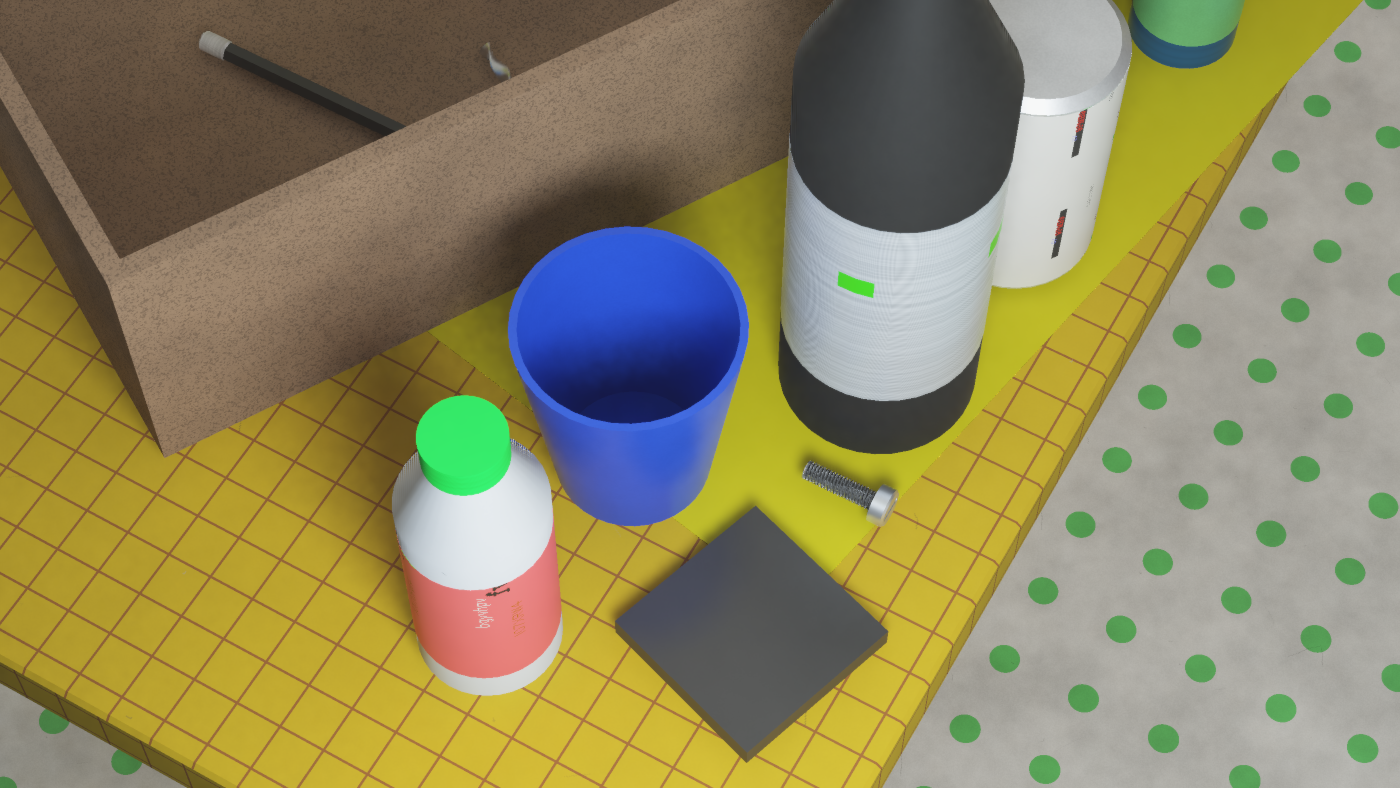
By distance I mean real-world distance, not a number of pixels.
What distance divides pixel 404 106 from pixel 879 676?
0.312 m

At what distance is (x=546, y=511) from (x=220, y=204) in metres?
0.254

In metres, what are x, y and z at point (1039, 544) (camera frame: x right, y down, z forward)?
(0.223, 0.099, 1.867)

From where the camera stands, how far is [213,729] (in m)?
1.013

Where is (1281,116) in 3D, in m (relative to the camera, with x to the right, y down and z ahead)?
(0.419, -0.200, 2.043)

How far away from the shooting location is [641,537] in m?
1.053

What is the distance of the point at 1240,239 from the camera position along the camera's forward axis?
1.989m

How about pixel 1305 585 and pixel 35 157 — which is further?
pixel 1305 585

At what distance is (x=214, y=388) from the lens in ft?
3.445

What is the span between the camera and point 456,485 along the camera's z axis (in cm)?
90.9

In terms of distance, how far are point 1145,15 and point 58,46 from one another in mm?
444

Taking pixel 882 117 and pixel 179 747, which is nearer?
pixel 882 117

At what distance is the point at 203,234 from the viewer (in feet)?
3.204

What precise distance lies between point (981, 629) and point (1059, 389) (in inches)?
30.16

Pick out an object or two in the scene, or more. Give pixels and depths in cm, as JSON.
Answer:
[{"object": "bolt", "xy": [855, 492], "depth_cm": 105.1}, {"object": "bottle", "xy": [478, 550], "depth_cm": 93.1}]

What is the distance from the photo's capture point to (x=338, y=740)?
101.1cm

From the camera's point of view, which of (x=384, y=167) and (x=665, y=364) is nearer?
(x=384, y=167)

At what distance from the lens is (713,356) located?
103.3 cm
